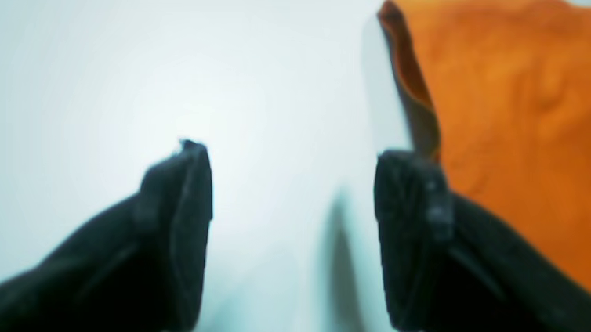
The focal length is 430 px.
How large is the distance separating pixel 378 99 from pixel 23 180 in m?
0.116

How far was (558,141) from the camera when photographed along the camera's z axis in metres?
0.164

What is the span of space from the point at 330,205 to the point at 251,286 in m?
0.038

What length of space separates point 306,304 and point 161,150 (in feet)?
0.224

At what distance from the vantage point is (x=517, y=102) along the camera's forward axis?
0.159m

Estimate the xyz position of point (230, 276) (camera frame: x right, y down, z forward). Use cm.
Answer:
(-2.1, 3.6, 13.4)

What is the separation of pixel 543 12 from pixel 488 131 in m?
0.053

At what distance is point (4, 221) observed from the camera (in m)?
0.122

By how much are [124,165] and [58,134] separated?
21 mm

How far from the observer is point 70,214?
0.126 meters

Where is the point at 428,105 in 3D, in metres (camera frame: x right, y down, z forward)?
(0.047, -0.021, 0.155)

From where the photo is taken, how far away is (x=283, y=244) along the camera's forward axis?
139mm

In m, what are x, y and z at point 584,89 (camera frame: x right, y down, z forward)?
(0.113, -0.029, 0.169)

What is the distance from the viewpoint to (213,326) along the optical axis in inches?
5.19

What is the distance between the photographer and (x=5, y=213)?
0.122 m

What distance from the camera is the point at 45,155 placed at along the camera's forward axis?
127mm

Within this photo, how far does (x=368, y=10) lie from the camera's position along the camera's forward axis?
156 mm
